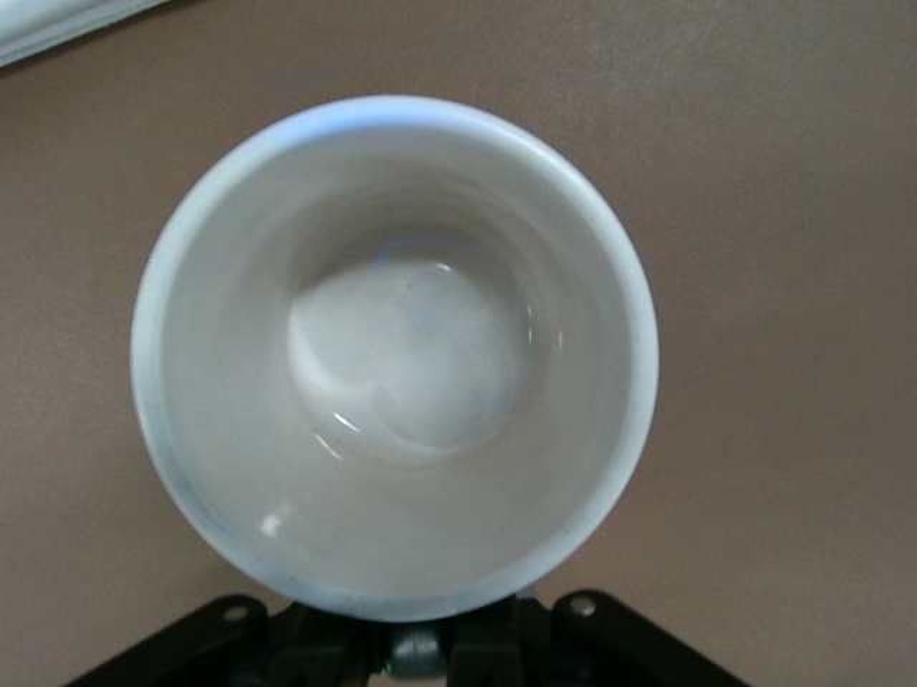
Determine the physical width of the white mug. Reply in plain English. The span of the white mug from edge to edge is 3.9 inches.
